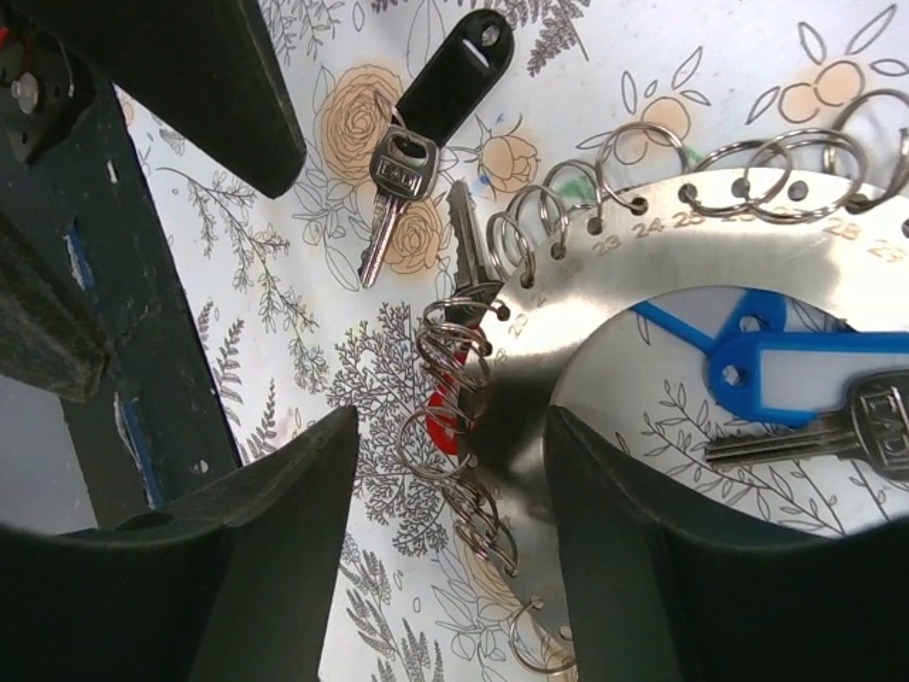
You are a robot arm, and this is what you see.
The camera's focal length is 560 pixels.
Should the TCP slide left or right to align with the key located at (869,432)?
Right
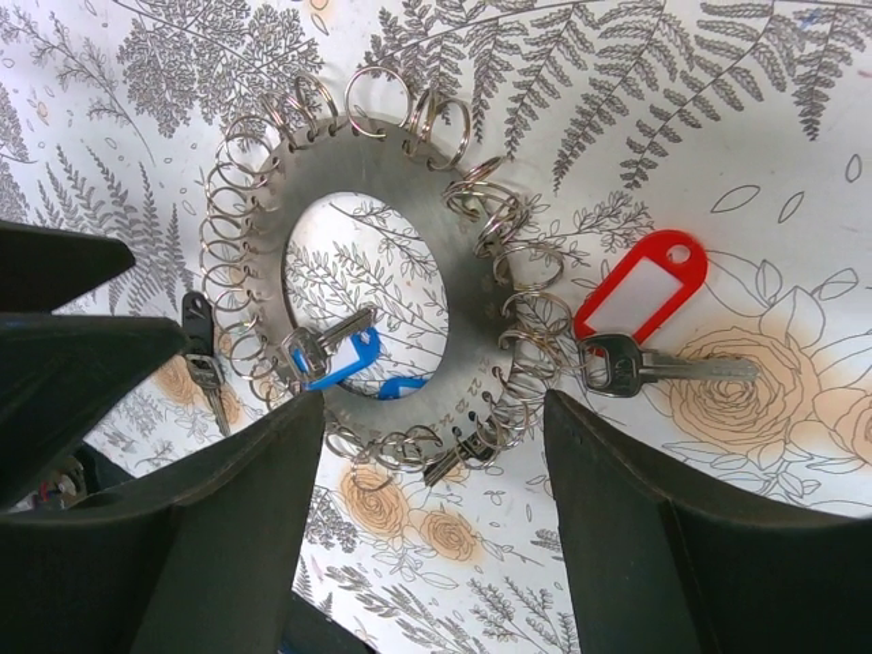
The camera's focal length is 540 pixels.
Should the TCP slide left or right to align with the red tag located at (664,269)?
Right
